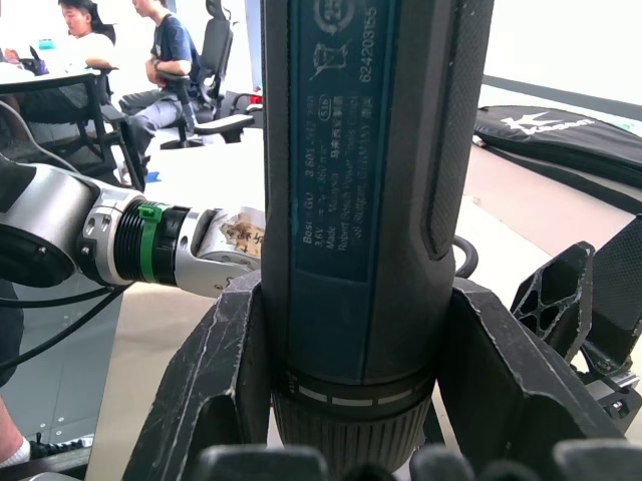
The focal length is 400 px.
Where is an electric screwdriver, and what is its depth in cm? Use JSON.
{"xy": [373, 80], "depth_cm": 5.7}
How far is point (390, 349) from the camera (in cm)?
7.1
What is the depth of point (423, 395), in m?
0.082
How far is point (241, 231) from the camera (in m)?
0.252
